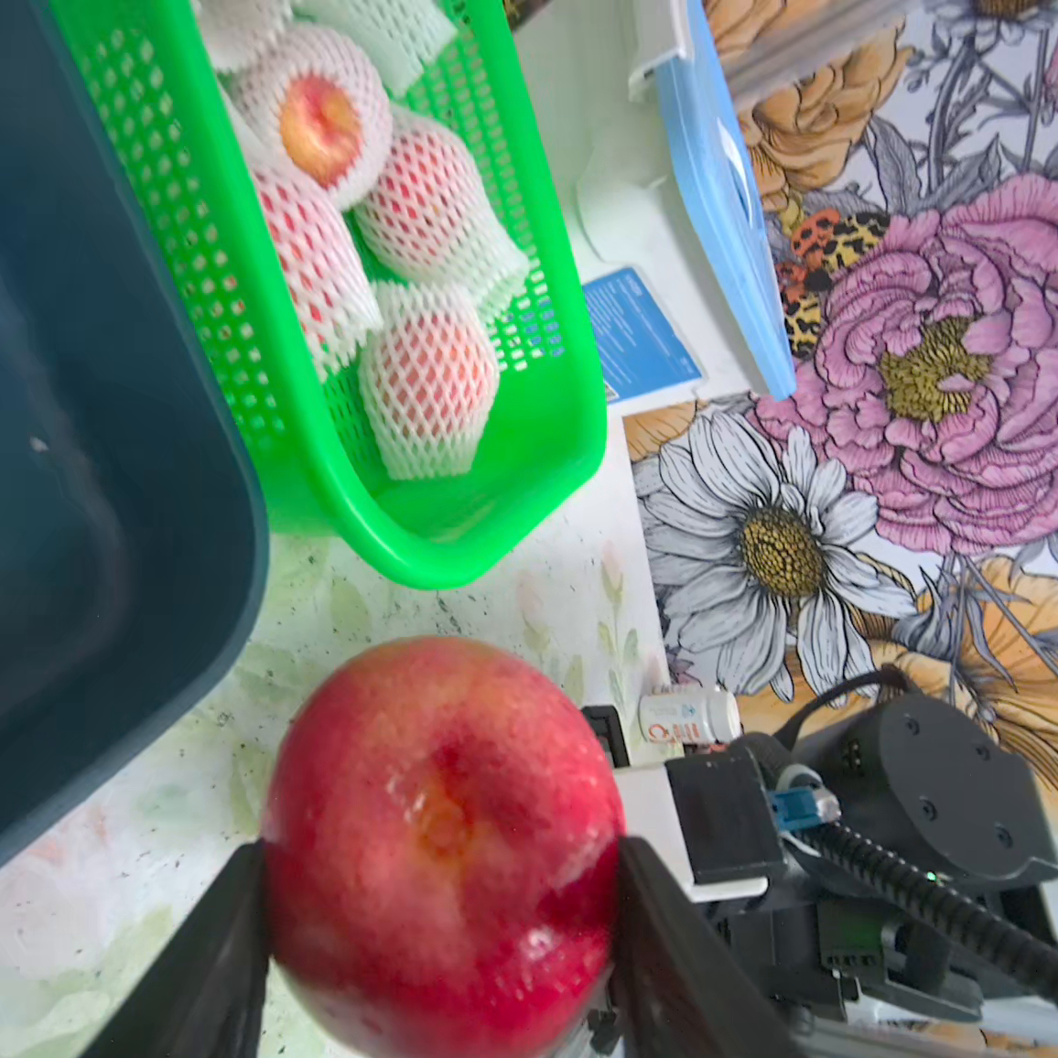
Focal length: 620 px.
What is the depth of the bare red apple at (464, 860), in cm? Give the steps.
True span: about 5.1 cm
Endpoints: (264, 839), (616, 876)
Span in the image = sqrt((616 - 264)^2 + (876 - 839)^2) = 354 px
Depth = focal length * true span / span in the image = 620 * 5.1 / 354 = 8.9 cm
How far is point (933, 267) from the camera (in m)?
0.629
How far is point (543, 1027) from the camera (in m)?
0.081
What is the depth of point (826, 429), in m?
0.686
